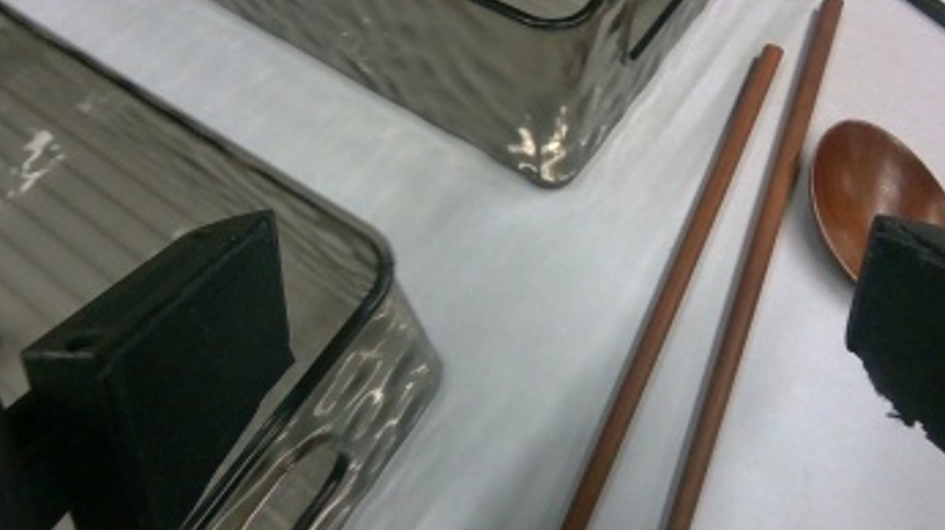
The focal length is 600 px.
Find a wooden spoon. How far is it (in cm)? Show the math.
Position in the image: (869, 181)
Opposite edges: (817, 215), (928, 167)
Size in the image = sqrt((928 - 817)^2 + (215 - 167)^2) = 121 px
True size: about 3.8 cm
Depth = focal length * true size / size in the image = 600 * 3.8 / 121 = 18.8 cm
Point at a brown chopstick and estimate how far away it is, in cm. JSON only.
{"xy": [790, 143], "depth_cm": 20.5}
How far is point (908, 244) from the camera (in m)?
0.077
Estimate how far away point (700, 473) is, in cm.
15.8
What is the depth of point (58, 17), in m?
0.263
